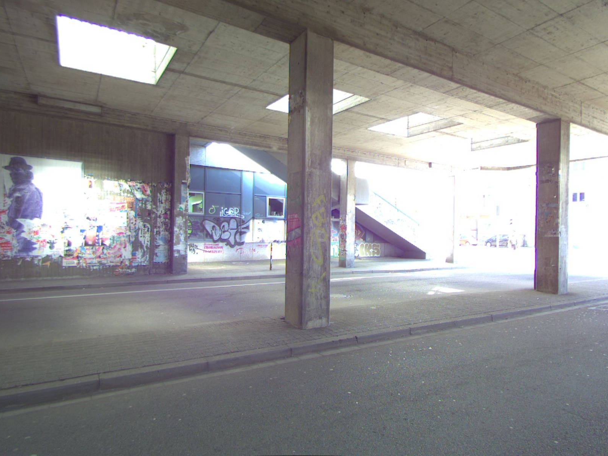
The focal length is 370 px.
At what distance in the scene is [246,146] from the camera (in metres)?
15.1

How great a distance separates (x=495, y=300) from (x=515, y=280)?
498 centimetres

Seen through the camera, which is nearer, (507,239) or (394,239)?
(394,239)

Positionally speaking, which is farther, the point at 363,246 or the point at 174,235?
the point at 363,246

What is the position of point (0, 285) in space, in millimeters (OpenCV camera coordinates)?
(-7393, 1355, 9079)

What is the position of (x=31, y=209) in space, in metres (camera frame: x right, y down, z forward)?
(-7.59, -0.50, 10.39)

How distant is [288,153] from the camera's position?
5515 mm

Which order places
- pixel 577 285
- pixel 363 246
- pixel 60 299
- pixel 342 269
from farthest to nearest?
pixel 363 246
pixel 342 269
pixel 577 285
pixel 60 299

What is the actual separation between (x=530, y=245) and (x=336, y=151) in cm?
832

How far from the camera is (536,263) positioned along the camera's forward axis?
9270 mm

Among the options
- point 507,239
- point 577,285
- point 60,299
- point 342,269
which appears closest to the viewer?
point 60,299

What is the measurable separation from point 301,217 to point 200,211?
472 inches

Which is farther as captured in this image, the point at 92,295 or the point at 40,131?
the point at 40,131

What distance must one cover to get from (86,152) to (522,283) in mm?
12964

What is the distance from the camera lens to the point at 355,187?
16.9m

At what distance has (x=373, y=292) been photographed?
29.4ft

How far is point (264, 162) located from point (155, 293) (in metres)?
8.42

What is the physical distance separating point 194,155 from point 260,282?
25.8 feet

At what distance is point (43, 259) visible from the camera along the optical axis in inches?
414

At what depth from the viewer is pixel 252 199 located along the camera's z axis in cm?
1760

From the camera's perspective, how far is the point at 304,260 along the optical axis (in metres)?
5.21

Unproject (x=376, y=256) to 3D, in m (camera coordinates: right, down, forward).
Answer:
(3.80, 1.45, 19.83)

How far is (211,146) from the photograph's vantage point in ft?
54.2
